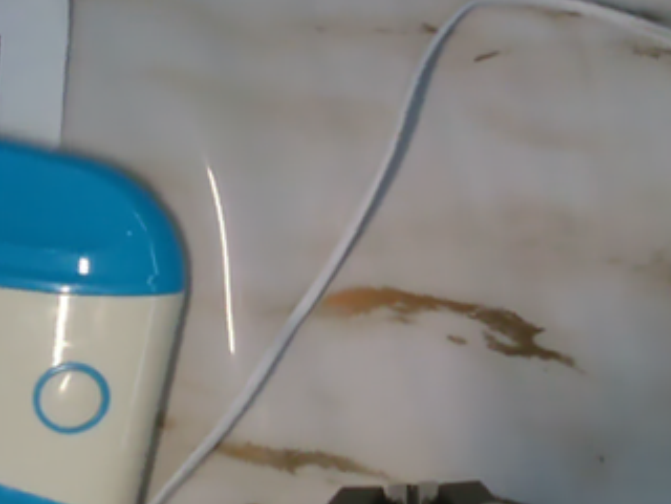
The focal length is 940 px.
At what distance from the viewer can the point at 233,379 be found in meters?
0.402

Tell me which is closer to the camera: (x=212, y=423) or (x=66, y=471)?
(x=66, y=471)

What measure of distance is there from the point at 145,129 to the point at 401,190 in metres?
0.108

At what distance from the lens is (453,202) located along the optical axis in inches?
15.66

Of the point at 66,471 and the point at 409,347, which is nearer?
the point at 66,471

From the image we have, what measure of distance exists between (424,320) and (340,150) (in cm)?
8.0

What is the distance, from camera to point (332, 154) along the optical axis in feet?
1.305

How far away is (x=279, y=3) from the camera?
0.396 meters

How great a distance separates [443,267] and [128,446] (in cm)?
14.5

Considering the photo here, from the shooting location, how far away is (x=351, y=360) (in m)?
0.401

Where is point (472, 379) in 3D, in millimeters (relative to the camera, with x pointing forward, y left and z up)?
(401, -59, -54)

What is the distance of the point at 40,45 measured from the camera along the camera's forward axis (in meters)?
0.396

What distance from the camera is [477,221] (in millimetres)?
398

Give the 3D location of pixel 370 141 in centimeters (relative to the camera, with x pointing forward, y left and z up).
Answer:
(39.7, -1.5, 4.6)

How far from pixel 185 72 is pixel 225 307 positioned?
0.098 m

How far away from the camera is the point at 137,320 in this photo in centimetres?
37.9

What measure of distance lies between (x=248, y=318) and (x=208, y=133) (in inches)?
3.08

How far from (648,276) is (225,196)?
183 millimetres

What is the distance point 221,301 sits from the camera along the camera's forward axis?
400 mm

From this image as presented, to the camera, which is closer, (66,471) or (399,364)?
(66,471)

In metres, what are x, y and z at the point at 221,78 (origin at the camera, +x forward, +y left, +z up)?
(0.397, 0.047, 0.071)
